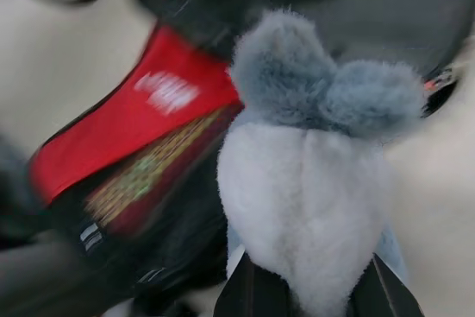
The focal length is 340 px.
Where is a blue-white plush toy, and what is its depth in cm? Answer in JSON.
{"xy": [303, 186], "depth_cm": 6.0}
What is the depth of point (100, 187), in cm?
20.8
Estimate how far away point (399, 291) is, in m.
0.063
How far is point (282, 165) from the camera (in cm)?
6.1
